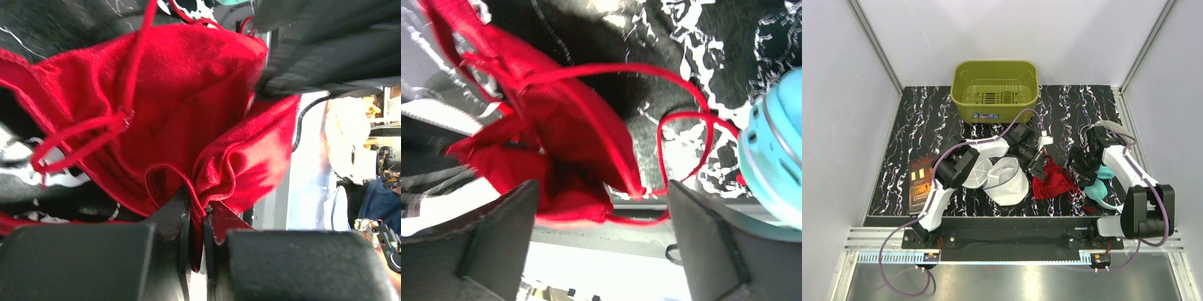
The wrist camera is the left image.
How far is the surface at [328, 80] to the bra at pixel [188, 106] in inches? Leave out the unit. 3.0
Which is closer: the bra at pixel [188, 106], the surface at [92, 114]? surface at [92, 114]
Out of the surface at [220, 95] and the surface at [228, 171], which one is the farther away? surface at [220, 95]
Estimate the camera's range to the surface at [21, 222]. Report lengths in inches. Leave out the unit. 4.5
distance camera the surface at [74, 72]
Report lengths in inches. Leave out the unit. 4.6
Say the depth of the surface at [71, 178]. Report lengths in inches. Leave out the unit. 5.3
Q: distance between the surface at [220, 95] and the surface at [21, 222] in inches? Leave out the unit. 4.8
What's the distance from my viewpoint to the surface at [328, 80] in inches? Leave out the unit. 4.2
